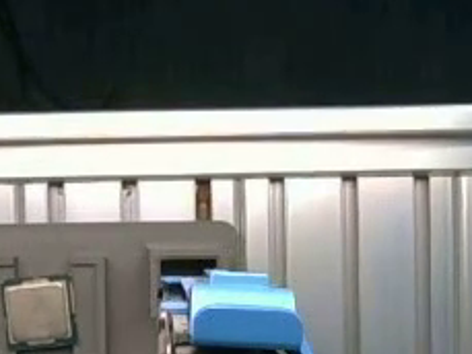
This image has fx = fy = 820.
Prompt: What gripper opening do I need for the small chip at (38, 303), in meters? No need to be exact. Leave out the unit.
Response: 0.03

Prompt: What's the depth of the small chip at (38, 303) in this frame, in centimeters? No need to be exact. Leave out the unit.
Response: 42

